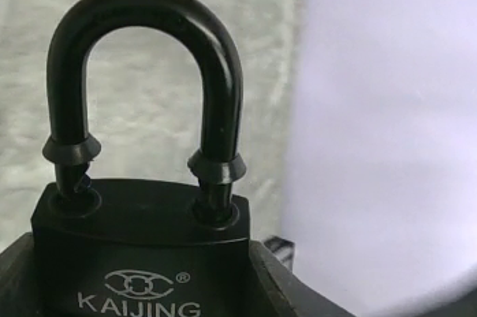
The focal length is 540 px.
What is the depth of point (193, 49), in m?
0.105
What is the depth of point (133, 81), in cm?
43.5
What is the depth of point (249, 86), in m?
0.584
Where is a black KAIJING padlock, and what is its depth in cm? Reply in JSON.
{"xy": [142, 257], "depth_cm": 12.3}
